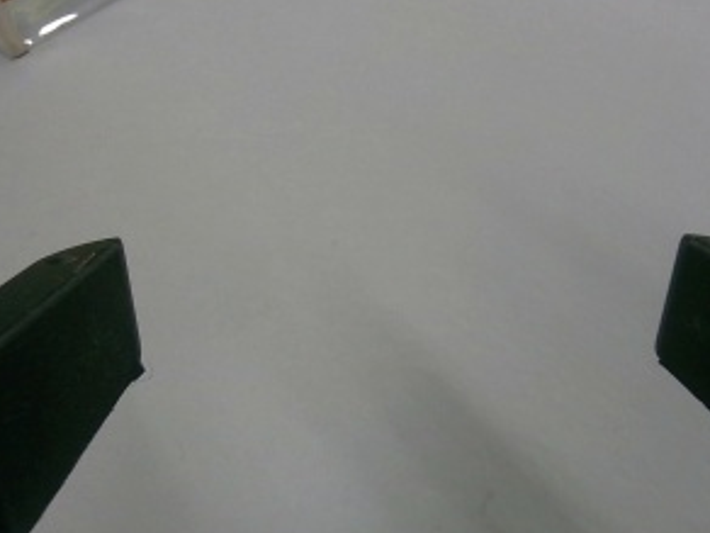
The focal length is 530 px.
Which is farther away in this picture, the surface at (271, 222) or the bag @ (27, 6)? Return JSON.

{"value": "bag @ (27, 6)"}

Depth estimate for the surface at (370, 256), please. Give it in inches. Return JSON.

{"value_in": 8}

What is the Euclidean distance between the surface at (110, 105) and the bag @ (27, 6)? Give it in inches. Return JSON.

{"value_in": 4}

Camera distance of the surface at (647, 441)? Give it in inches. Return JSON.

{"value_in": 6}

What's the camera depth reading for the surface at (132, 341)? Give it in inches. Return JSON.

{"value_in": 3}

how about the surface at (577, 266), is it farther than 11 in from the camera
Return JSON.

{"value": false}

